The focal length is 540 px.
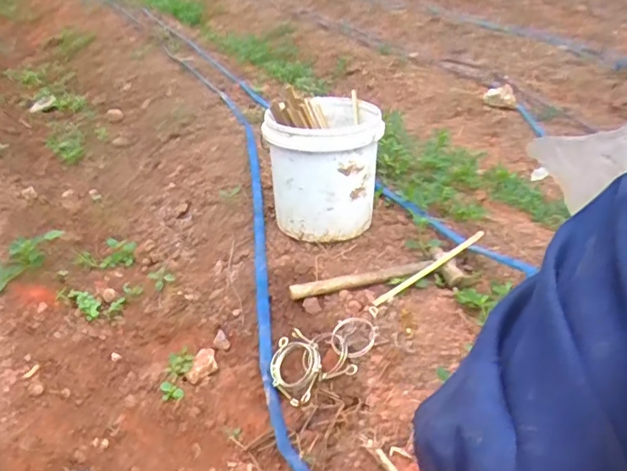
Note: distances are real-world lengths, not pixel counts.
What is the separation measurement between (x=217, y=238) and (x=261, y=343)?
1.050ft

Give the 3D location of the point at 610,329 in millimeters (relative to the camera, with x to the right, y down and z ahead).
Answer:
(132, 42, 240)

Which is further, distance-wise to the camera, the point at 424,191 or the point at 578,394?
the point at 424,191

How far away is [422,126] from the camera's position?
2237 millimetres

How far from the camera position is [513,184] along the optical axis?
1.642m

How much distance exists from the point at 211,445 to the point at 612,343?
76.7 centimetres

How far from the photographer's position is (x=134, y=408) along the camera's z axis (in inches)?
36.47

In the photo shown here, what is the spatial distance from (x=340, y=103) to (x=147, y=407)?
2.611ft

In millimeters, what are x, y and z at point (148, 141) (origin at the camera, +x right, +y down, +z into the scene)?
(-563, -319, 1837)

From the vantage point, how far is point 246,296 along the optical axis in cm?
112.5

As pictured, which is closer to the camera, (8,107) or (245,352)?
(245,352)

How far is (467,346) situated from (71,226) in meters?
1.067

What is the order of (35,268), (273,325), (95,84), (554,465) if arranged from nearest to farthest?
(554,465) < (273,325) < (35,268) < (95,84)

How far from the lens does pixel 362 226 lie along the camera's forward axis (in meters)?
1.208

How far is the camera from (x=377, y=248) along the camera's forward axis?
3.917 feet

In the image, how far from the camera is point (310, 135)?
1065 millimetres

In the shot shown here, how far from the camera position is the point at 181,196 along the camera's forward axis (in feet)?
4.892

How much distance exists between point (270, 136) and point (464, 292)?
50.1cm

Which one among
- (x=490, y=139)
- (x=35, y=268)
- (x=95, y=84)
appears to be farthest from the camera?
(x=95, y=84)

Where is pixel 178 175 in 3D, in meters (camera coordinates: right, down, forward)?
(-0.404, -0.178, 1.606)

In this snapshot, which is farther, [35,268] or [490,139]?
[490,139]

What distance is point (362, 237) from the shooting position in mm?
1231

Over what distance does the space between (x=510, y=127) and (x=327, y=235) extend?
1273 mm
